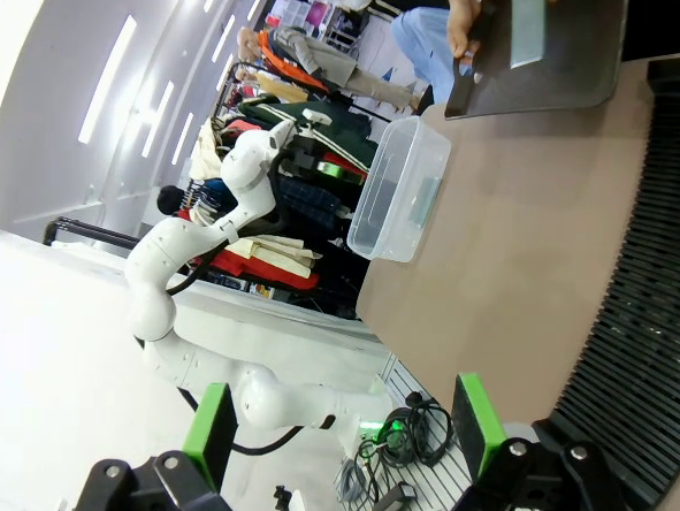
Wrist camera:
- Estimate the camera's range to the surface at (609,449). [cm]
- The camera is 32.8 centimeters from the surface at (609,449).
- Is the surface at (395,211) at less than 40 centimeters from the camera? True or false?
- False
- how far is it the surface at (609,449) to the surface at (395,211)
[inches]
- 24.4 inches or so.
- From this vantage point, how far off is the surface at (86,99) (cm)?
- 227.0 centimeters.
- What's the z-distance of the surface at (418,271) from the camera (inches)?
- Estimated at 34.5 inches.
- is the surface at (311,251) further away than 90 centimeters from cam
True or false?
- True
